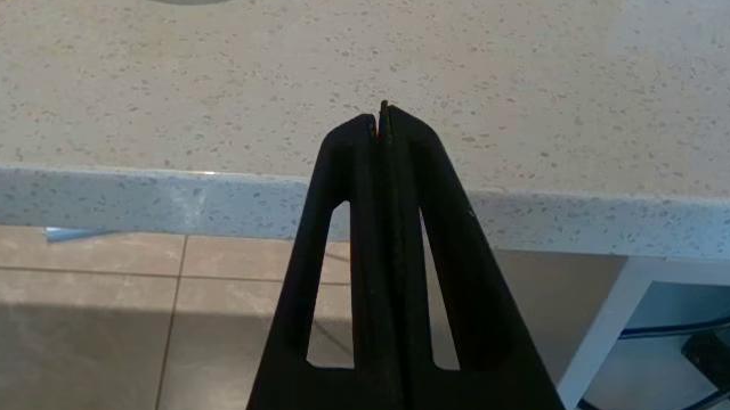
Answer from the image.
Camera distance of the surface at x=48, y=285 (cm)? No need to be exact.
It's 122 cm away.
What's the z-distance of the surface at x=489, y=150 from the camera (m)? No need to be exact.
That's 0.31 m.
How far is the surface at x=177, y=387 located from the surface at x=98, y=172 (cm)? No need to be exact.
93 cm
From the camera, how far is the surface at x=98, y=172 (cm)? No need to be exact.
Estimated at 28 cm.
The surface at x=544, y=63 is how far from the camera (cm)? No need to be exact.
36 cm or so.
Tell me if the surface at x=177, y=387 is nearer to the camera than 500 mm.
no
